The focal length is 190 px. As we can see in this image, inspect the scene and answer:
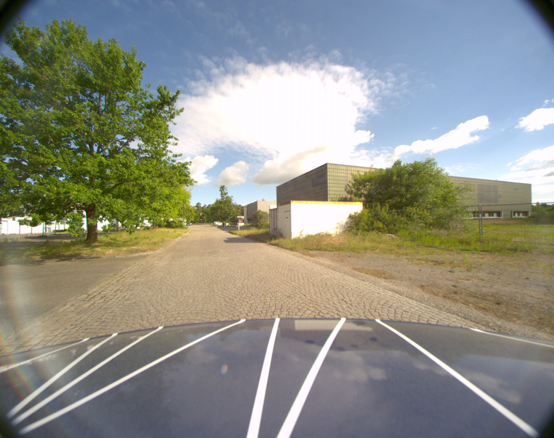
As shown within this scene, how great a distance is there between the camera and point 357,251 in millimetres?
9335

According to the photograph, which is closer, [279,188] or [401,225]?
[401,225]

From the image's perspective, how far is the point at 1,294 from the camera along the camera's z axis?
15.5 feet

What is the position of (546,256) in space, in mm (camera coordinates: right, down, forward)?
(10083, 1332, 7307)

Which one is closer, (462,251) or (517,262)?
(517,262)

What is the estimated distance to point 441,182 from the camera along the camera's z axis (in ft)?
48.5

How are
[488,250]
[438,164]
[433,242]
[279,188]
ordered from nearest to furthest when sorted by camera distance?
[488,250], [433,242], [438,164], [279,188]

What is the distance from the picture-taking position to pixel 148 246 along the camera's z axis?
470 inches

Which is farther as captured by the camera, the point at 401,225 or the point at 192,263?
the point at 401,225

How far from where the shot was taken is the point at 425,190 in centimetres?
1517

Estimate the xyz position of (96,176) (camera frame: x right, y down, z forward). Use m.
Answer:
(-7.87, -1.92, 8.41)

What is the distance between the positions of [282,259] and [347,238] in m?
5.87

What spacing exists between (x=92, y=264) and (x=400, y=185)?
67.7 ft

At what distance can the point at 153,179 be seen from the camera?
10377 mm

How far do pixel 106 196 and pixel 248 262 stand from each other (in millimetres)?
7182

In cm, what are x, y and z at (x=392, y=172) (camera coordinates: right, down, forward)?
(1001, -428, 1708)

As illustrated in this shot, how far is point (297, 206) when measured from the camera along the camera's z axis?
13.2 meters

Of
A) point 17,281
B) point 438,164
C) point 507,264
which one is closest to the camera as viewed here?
point 17,281

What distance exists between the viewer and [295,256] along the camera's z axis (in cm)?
877

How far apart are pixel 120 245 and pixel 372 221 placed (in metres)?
16.9

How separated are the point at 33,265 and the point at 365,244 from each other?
14570 millimetres

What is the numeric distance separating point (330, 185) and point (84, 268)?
2909 cm

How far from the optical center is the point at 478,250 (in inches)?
341
